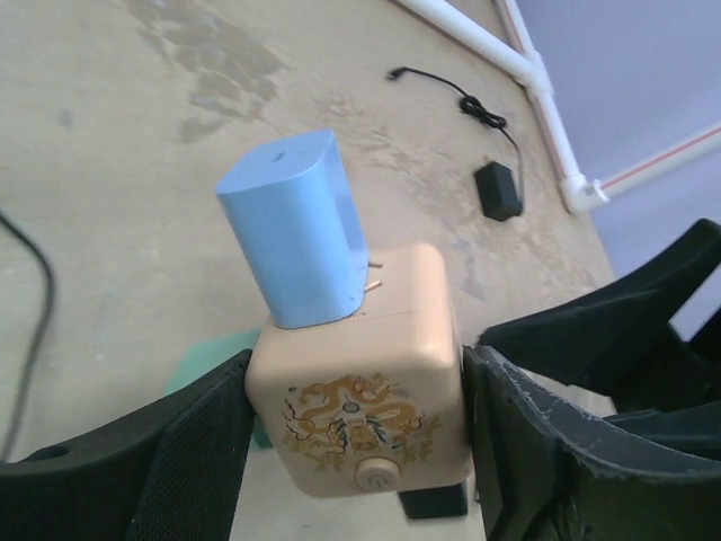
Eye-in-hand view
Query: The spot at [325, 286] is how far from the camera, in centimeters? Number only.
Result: 12.5
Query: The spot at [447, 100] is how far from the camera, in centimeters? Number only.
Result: 49.8
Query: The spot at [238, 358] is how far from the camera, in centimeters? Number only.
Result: 13.0
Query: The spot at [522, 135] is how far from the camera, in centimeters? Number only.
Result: 59.8
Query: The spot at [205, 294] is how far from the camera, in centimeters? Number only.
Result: 24.7
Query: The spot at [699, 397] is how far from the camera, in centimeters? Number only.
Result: 19.0
